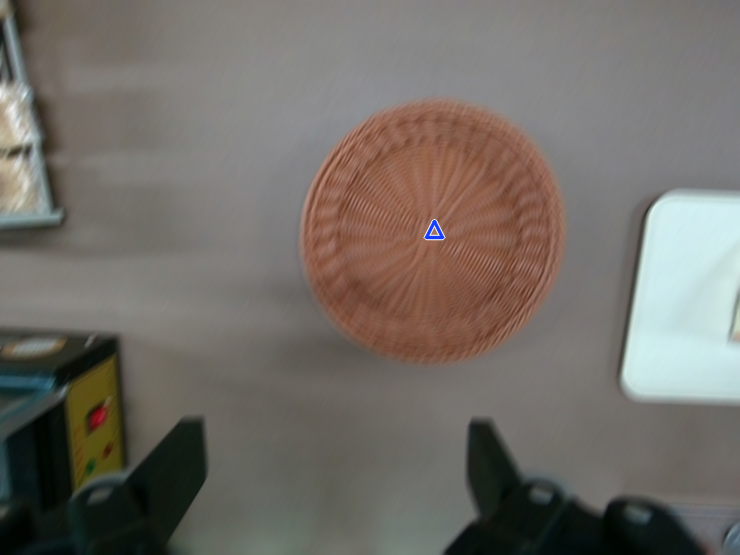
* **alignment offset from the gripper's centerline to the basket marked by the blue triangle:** Right 3.5 inches; up 2.1 inches.
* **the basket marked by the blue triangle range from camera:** 21.4 inches.
